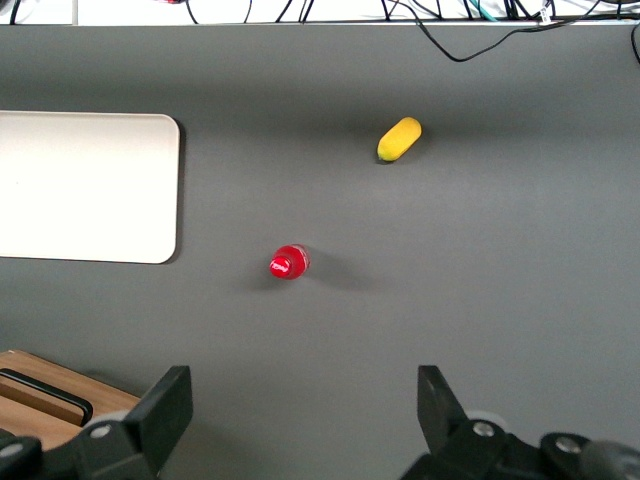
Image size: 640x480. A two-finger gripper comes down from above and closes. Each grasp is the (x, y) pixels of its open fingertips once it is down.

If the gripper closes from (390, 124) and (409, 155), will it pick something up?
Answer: Yes

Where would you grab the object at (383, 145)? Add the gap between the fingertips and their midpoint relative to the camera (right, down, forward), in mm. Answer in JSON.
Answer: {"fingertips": [[385, 128], [410, 154]], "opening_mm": 62, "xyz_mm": [125, -169, 657]}

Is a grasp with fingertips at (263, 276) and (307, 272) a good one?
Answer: Yes

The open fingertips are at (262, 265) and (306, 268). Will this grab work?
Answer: Yes

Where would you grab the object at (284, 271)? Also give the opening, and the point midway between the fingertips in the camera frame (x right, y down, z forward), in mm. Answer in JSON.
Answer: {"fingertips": [[262, 248], [309, 279]], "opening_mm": 76, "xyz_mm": [-53, 32, 527]}

